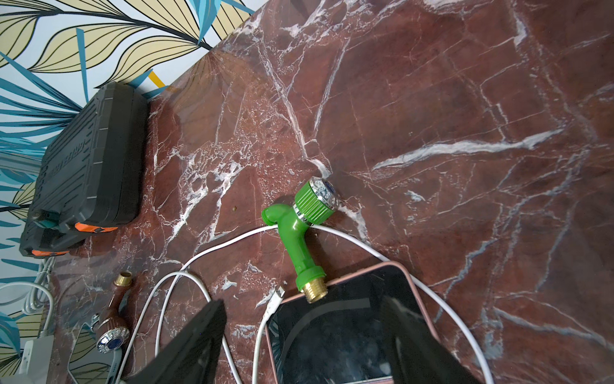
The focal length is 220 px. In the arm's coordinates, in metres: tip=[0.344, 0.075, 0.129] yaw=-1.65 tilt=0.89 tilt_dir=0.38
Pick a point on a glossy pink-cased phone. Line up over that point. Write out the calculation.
Glossy pink-cased phone: at (346, 277)
Where the gripper would land: (362, 289)
Error right in the image ≈ -0.014 m
Error up in the image ≈ 0.008 m
Image right, in the arm's axes = (cos(yaw), sin(yaw)) = (cos(-1.65), sin(-1.65)) = (-0.079, -0.997)
Image up, in the arm's axes = (-sin(yaw), cos(yaw)) = (0.997, -0.079)
Move = error right × image right + error up × image up = -0.014 × (-0.079, -0.997) + 0.008 × (0.997, -0.079) = (0.009, 0.013) m
New position = tip + move = (0.344, 0.075) + (0.009, 0.013) = (0.353, 0.088) m
Distance to move = √(0.009² + 0.013²) = 0.016 m
Lined up to begin with (within 0.02 m)? 0.016 < 0.02, so yes
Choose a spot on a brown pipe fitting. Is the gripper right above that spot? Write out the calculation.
Brown pipe fitting: at (112, 330)
Where the gripper would land: (362, 289)
Error right in the image ≈ -0.381 m
Error up in the image ≈ -0.074 m
Image right, in the arm's axes = (cos(yaw), sin(yaw)) = (cos(-1.65), sin(-1.65)) = (-0.079, -0.997)
Image up, in the arm's axes = (-sin(yaw), cos(yaw)) = (0.997, -0.079)
Move = error right × image right + error up × image up = -0.381 × (-0.079, -0.997) + (-0.074) × (0.997, -0.079) = (-0.044, 0.386) m
New position = tip + move = (0.344, 0.075) + (-0.044, 0.386) = (0.300, 0.461) m
Distance to move = √((-0.044)² + 0.386²) = 0.388 m
Lined up (within 0.02 m)? 0.388 ≥ 0.02, so no
